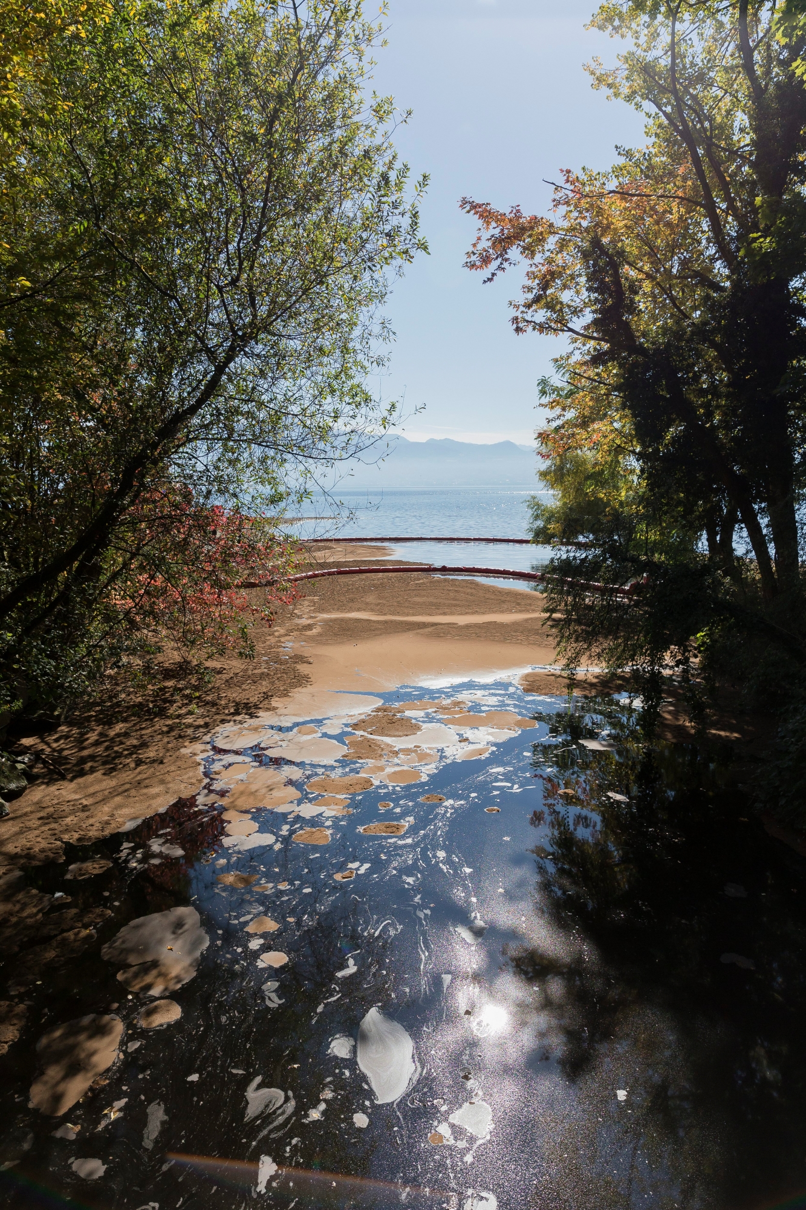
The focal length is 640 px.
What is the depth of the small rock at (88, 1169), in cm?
246.3
